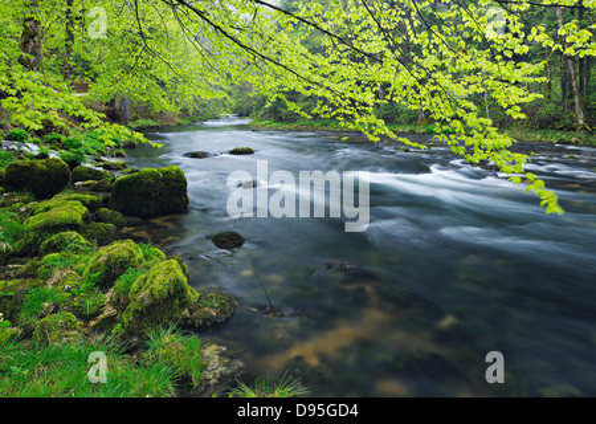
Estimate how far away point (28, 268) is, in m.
4.338
